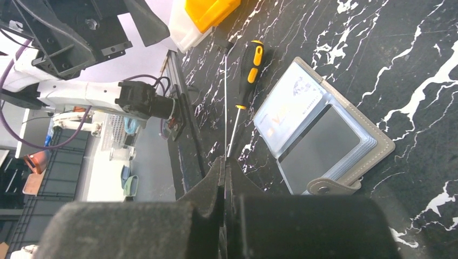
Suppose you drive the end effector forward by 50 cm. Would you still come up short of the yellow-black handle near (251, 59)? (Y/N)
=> N
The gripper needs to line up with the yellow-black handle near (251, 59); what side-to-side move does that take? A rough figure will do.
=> My estimate is 4 cm right.
